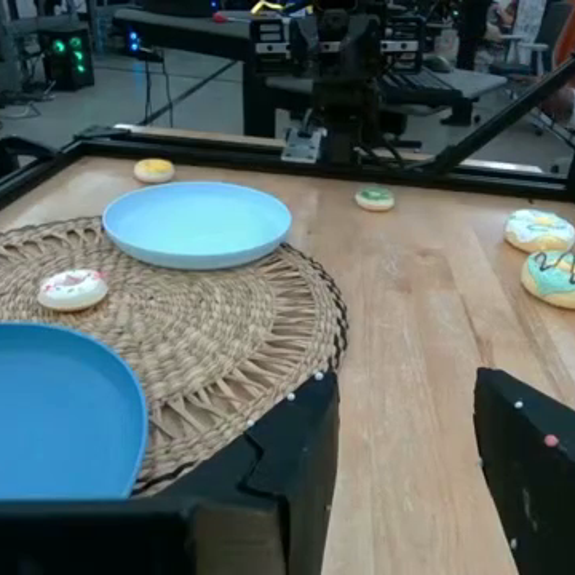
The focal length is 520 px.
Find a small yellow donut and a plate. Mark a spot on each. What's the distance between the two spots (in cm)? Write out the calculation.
Small yellow donut: pixel (152, 170), depth ~ 67.8 cm
Plate: pixel (184, 224), depth ~ 54.4 cm
Difference across the image ~ 12.5 cm
Depth difference = 67.8 - 54.4 = 13.4 cm
Straight-line distance = sqrt(difference across the image**2 + depth difference**2) = sqrt(12.5**2 + 13.4**2) = 18.3 cm
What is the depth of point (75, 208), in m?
0.572
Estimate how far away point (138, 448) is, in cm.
25.8
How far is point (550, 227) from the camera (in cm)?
59.4
